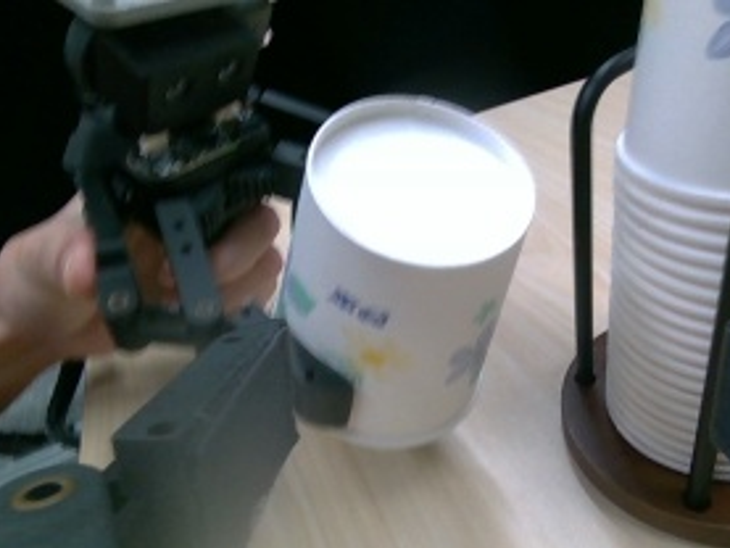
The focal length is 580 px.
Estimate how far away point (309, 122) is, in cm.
21.0
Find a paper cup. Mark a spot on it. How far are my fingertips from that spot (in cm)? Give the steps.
Where the fingertips would meet: at (497, 348), depth ≈ 11.2 cm
Paper cup: at (417, 201), depth ≈ 13.2 cm
Forward = object depth - fingertip depth = 13.2 - 11.2 = 2.0 cm
Right of the fingertips ≈ -1.7 cm
Down from the fingertips ≈ -3.3 cm
Straight-line distance = sqrt(forward^2 + right^2 + down^2) = sqrt(2.0^2 + (-1.7)^2 + (-3.3)^2) = 4.2 cm
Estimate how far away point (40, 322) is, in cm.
21.6
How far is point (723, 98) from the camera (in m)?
0.122
